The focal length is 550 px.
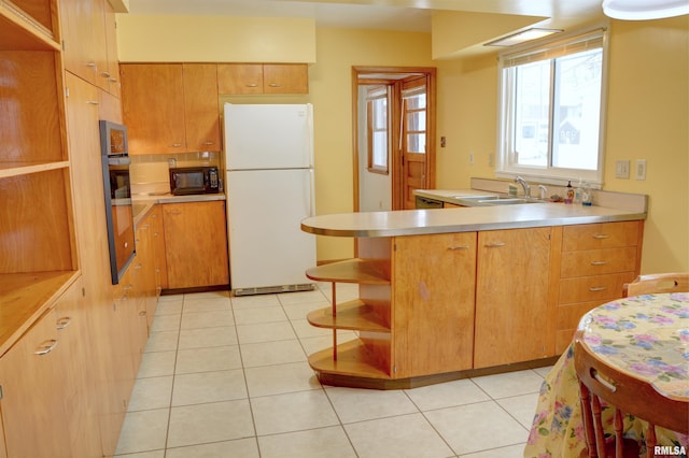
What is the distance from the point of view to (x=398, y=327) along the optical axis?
9.21 feet

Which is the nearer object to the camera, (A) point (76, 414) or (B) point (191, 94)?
(A) point (76, 414)

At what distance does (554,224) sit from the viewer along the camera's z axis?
9.74 ft

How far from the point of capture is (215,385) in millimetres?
3020

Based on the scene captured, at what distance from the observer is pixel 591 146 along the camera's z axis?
364 cm

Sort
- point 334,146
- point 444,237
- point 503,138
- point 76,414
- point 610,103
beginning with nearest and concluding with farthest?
1. point 76,414
2. point 444,237
3. point 610,103
4. point 503,138
5. point 334,146

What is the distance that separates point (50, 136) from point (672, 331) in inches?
78.8

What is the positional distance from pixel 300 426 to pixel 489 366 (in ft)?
3.64

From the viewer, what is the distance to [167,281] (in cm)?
476

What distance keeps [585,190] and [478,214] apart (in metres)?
0.92

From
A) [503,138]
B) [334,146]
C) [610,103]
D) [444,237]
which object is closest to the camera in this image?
[444,237]

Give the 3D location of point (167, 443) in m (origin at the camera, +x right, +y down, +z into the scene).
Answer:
(-0.78, 0.95, 2.43)

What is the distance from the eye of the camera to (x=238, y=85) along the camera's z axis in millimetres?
4809

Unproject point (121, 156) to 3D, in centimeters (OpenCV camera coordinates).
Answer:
(-110, -36, 270)

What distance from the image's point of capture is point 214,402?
2.82 meters

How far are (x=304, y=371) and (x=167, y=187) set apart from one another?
2.71 meters

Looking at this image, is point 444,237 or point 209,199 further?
point 209,199

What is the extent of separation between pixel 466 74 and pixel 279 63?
5.53ft

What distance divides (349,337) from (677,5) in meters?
2.61

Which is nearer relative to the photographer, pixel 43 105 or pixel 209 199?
pixel 43 105

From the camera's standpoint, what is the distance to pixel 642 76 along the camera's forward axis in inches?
123

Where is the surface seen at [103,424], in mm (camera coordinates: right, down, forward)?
(-919, 746, 2100)

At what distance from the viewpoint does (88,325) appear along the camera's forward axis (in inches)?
78.0
